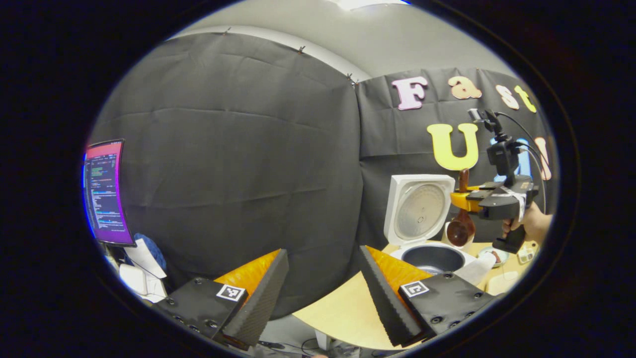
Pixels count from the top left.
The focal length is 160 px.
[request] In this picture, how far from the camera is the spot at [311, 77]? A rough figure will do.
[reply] I'd say 90 cm.
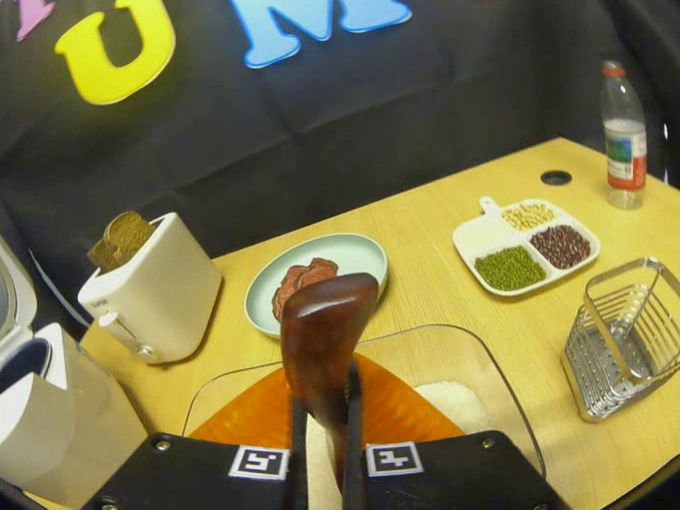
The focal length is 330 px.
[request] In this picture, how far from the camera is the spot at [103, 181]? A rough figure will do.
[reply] I'd say 58 cm.
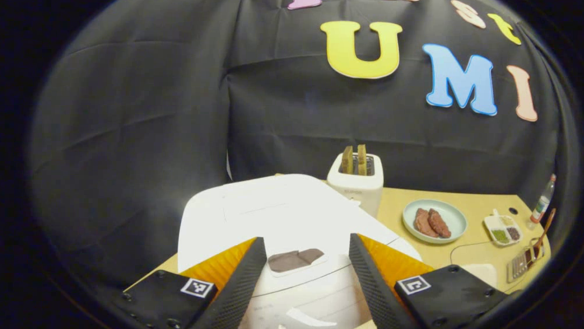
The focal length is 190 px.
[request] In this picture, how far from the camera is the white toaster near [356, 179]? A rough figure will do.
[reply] I'd say 43 cm.
